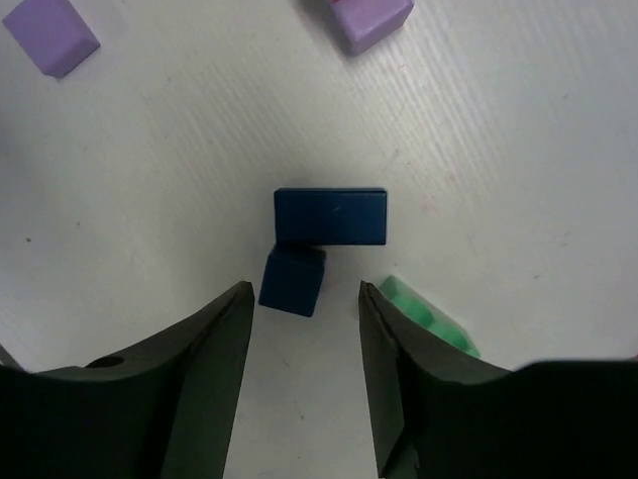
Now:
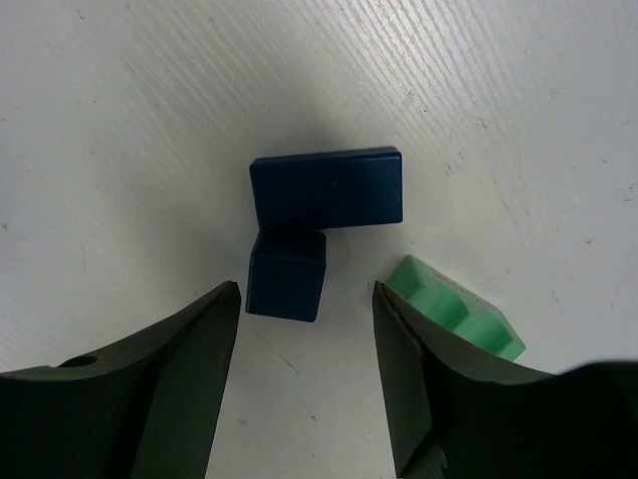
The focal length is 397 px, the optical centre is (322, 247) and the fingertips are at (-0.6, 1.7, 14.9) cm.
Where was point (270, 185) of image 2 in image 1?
[287, 206]
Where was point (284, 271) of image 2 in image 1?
[291, 271]
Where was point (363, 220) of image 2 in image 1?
[356, 240]
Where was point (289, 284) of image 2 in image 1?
[294, 283]
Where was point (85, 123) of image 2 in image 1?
[155, 151]
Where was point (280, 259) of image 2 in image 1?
[289, 262]
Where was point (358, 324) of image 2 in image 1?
[346, 330]
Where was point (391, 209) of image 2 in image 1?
[378, 234]
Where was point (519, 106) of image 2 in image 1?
[478, 167]
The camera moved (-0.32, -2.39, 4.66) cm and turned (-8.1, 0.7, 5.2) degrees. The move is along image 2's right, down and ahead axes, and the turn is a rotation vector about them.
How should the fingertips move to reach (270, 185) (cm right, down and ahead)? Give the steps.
Match in image 1: (287, 206)
Lens distortion: small
Corrected for the turn = (287, 206) rotated by (8.1, -0.7, -5.2) degrees = (275, 152)
Shift in y = 152 - 185 = -33 px
Pixels from centre = 152 - 247 = -95 px
Depth = (focal length * move down - pixels from centre * move ahead) / shift = (397 * (-2.39) - (-95) * 4.66) / (-33) = (-948.83 - (-442.7)) / (-33) = -506.13 / (-33) = 15.3 cm
Right of the camera = (x - centre x) * depth / focal length = (270 - 322) * 15.3 / 397 = -2.0 cm
Down from the camera = (y - centre y) * depth / focal length = (185 - 247) * 15.3 / 397 = -2.4 cm
Offset = (right, down, depth) - fingertips = (-2.0, -2.4, 15.3) - (-0.6, 1.7, 14.9) = (-1.4, -4.1, 0.4) cm
If I closed now, would that point be between the fingertips? no
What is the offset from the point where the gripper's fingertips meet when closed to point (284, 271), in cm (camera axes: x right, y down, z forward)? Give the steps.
Match in image 1: (291, 271)
Lens distortion: small
Corrected for the turn = (291, 271) rotated by (8.1, -0.7, -5.2) degrees = (286, 218)
Shift in y = 218 - 271 = -53 px
Pixels from centre = 218 - 247 = -29 px
Depth = (focal length * move down - pixels from centre * move ahead) / shift = (397 * (-2.39) - (-29) * 4.66) / (-53) = (-948.83 - (-135.14)) / (-53) = -813.69 / (-53) = 15.4 cm
Right of the camera = (x - centre x) * depth / focal length = (284 - 322) * 15.4 / 397 = -1.5 cm
Down from the camera = (y - centre y) * depth / focal length = (271 - 247) * 15.4 / 397 = 0.9 cm
Offset = (right, down, depth) - fingertips = (-1.5, 0.9, 15.4) - (-0.6, 1.7, 14.9) = (-0.9, -0.8, 0.5) cm
If I closed now, would that point be between the fingertips? maybe
